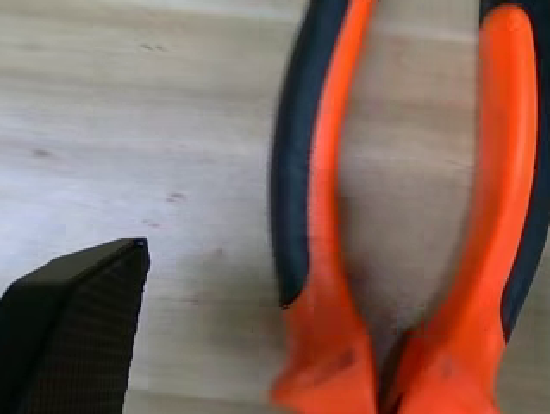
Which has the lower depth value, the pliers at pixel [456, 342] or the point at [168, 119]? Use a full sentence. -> Of the point at [168, 119] and the pliers at pixel [456, 342], the one nearer the lens is the pliers at pixel [456, 342].
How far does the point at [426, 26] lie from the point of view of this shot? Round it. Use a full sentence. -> Measured from the camera, the point at [426, 26] is 6 inches away.
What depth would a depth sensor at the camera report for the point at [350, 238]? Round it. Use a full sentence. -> Looking through the camera, the point at [350, 238] is about 6 inches away.
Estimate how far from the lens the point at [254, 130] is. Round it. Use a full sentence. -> Looking through the camera, the point at [254, 130] is about 6 inches away.
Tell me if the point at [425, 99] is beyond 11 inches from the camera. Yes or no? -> No
